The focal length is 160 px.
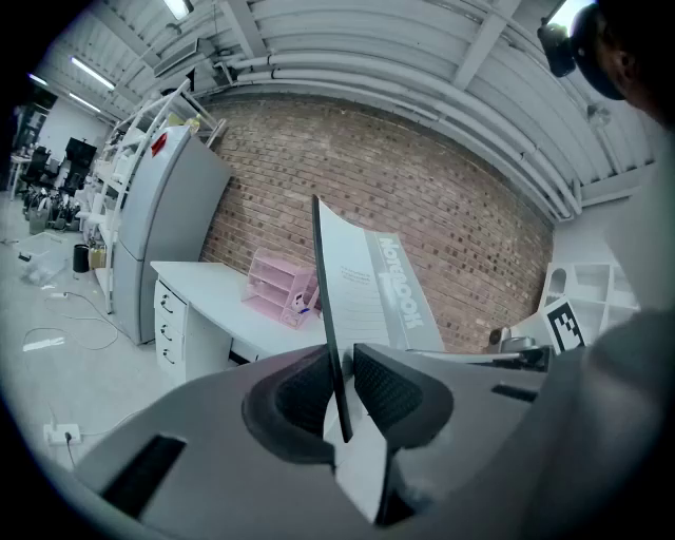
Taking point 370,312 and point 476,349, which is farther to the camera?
point 476,349

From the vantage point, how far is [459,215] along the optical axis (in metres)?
1.01

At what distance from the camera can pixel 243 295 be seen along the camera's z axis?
27.24 inches

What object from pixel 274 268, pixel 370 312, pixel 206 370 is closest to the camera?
pixel 370 312

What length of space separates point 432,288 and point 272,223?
1.25m

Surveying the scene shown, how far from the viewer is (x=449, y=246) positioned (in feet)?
3.36

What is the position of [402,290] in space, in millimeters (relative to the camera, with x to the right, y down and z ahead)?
(70, 25, 168)

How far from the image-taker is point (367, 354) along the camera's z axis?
0.302ft

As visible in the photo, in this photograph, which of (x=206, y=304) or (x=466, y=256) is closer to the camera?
(x=206, y=304)

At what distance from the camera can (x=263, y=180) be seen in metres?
1.07

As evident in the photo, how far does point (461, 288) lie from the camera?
3.371 feet

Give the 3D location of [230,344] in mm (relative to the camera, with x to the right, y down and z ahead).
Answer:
(-844, 598, 1030)

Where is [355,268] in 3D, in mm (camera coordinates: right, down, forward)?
(17, 1, 153)

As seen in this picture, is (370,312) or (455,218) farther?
(455,218)

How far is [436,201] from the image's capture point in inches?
40.21

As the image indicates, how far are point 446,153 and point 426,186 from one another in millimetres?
423

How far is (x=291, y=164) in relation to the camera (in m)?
1.06

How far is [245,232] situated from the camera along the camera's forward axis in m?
1.09

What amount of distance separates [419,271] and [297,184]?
3.514ft

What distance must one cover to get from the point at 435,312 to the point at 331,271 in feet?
3.94

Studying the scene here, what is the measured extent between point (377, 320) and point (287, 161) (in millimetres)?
1335

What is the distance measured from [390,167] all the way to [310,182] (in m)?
0.60

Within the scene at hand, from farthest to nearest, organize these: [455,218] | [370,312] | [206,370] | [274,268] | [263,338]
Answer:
[455,218], [206,370], [274,268], [263,338], [370,312]
